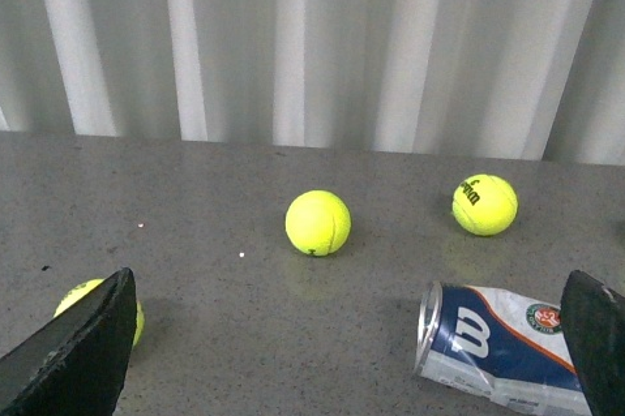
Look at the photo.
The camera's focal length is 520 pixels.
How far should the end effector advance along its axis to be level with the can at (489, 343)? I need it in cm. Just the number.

19.4

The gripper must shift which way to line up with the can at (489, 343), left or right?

right

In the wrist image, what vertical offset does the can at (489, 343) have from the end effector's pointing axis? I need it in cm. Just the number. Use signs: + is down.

22.5

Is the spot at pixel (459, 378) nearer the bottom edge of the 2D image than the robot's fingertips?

yes

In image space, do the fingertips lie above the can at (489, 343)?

yes

